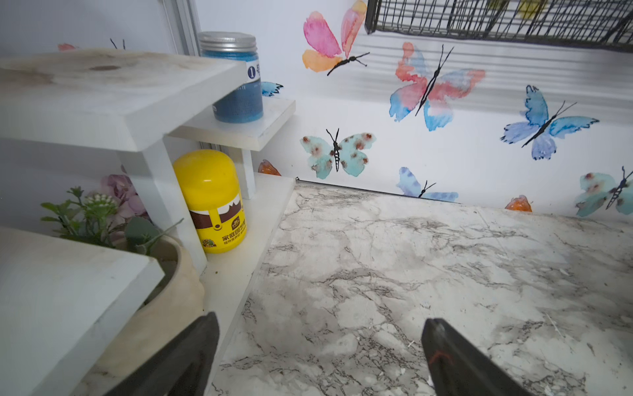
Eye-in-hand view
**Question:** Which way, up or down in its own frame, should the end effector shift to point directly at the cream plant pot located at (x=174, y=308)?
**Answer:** Down.

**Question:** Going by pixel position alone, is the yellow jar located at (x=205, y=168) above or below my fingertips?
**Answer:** Above.

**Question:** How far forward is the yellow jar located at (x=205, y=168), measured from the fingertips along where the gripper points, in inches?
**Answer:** 7.0 inches.

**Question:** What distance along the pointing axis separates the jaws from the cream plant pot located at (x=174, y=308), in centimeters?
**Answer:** 6.9 centimeters.

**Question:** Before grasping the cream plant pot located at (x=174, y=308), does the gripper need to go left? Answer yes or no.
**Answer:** Yes.

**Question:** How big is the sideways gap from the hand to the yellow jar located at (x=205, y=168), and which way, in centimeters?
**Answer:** Left: 12.9 centimeters.

